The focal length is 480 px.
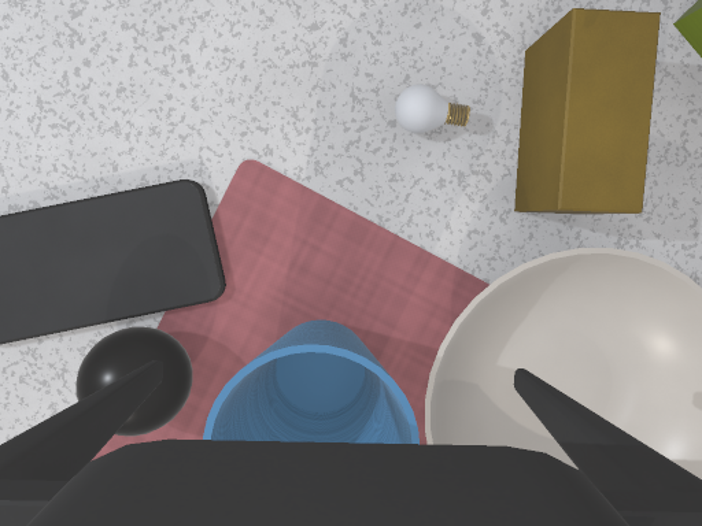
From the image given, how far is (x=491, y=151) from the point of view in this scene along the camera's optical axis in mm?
280

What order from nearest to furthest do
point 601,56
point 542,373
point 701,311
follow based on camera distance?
point 601,56 → point 701,311 → point 542,373

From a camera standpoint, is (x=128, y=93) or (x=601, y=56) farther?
(x=128, y=93)

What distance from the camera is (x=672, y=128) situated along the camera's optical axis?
0.925ft

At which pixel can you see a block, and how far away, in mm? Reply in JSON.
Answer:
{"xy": [587, 114], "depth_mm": 222}

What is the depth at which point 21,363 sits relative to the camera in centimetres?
28.3

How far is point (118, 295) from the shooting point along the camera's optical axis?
0.272 meters

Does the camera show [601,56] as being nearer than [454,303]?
Yes

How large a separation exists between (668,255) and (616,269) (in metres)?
0.059

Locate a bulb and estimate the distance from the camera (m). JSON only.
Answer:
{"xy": [428, 110], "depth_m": 0.252}

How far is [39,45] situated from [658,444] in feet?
1.383

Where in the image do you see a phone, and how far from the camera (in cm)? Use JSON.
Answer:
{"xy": [107, 259], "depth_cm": 27.0}

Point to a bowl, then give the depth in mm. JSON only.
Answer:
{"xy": [580, 345], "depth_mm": 287}

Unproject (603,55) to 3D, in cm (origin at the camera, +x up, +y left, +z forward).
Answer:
(9.6, -11.6, 22.0)

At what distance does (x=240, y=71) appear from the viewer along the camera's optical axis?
0.272 meters

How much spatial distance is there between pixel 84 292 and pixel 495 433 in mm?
255

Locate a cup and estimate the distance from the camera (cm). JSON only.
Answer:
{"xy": [313, 393], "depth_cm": 28.5}

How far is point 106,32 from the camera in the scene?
10.54 inches

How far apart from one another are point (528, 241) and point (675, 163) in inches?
3.86

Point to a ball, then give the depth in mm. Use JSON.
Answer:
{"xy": [130, 356], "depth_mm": 234}

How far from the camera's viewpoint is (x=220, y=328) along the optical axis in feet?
0.930

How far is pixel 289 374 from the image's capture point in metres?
0.283

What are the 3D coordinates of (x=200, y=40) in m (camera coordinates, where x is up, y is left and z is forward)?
(0.126, 0.085, 0.270)
